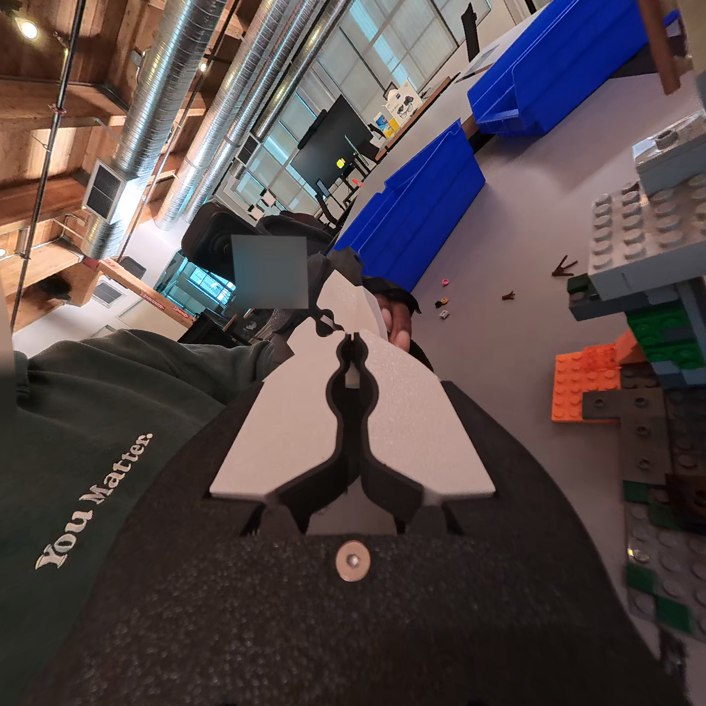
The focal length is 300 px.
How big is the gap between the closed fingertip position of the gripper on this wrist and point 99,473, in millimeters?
284

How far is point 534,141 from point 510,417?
0.476 m

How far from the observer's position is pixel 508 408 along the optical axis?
8.01 inches

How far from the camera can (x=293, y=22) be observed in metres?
4.259

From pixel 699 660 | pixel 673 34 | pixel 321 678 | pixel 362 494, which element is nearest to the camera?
pixel 321 678

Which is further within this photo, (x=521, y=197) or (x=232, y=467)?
(x=521, y=197)

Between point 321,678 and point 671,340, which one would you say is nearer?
point 321,678

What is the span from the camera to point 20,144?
2.977m

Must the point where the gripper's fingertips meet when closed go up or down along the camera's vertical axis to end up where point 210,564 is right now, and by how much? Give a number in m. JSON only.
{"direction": "down", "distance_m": 0.043}

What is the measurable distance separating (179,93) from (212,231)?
167.21 inches

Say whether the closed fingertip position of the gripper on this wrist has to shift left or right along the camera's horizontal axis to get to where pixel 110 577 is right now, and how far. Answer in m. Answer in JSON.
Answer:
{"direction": "left", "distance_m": 0.042}

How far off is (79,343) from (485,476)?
471mm

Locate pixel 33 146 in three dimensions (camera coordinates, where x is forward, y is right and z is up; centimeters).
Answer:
(311.3, -336.0, 216.6)

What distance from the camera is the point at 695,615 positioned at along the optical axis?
10.0 centimetres

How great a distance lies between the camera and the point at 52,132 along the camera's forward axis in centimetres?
255.6

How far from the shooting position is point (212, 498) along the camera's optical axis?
0.207 ft

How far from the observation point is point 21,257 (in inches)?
142.81

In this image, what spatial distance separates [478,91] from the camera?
0.559 meters

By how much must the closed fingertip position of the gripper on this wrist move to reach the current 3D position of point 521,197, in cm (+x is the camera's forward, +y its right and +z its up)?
(23.0, 21.2, 18.8)

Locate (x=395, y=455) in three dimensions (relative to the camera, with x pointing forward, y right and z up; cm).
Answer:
(7.2, 1.0, -2.5)

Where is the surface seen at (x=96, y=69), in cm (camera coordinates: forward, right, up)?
(320.0, -276.7, 306.1)

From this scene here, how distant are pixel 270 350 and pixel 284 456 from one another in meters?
0.398

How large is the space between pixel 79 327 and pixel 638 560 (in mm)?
6443

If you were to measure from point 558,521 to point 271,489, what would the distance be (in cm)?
5.9

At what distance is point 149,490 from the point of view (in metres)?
0.064

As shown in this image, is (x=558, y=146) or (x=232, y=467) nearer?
(x=232, y=467)

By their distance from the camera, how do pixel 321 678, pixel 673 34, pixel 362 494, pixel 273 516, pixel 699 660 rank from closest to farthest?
pixel 321 678 → pixel 273 516 → pixel 699 660 → pixel 362 494 → pixel 673 34
